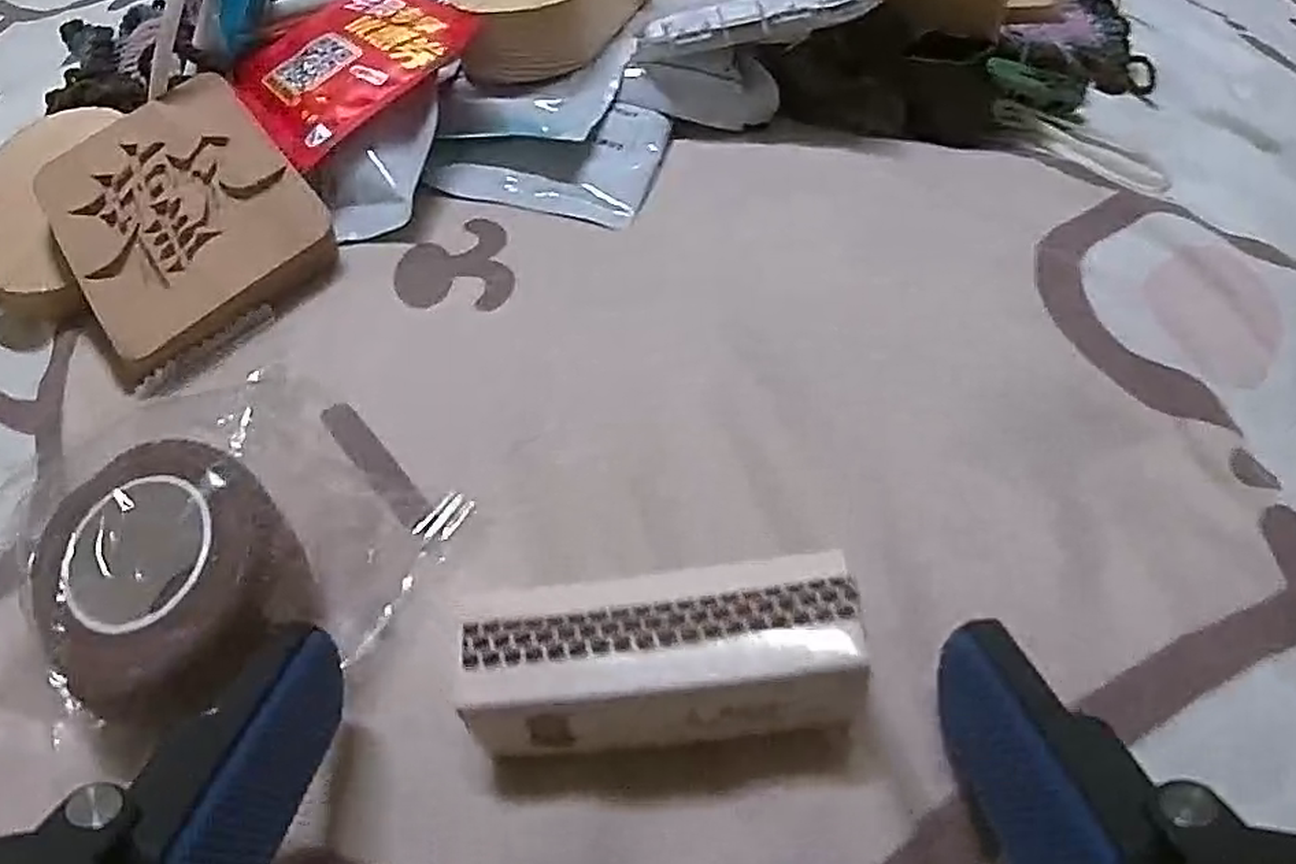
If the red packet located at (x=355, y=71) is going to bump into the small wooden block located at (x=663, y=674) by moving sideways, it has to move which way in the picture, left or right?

Right

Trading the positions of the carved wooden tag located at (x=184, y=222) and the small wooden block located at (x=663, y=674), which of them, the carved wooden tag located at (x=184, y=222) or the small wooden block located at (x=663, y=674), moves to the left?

The small wooden block

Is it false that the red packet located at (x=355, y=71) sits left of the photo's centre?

No

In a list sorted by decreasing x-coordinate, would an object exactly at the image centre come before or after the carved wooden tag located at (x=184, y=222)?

Before

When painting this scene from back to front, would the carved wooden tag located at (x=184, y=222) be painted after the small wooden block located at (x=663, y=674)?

No

